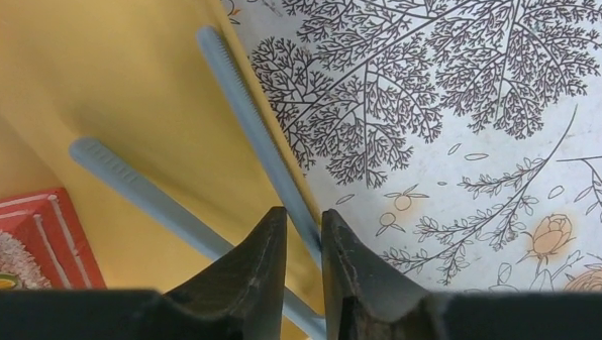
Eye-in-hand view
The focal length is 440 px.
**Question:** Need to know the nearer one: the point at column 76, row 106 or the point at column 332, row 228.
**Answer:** The point at column 332, row 228.

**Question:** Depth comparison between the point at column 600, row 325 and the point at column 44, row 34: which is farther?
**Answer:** The point at column 44, row 34.

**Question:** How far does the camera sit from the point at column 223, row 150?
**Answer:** 6.1 inches.

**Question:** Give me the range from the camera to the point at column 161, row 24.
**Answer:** 5.5 inches.

